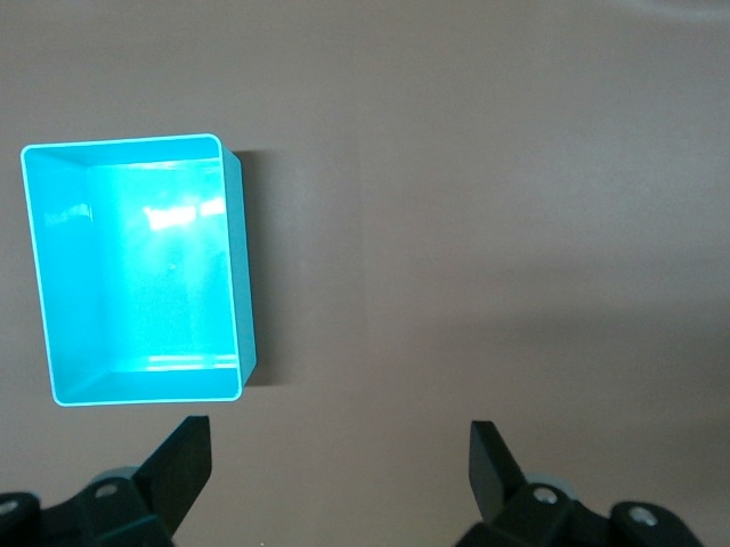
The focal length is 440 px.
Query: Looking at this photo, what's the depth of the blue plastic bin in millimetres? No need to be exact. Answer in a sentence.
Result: The camera depth at the blue plastic bin is 623 mm.
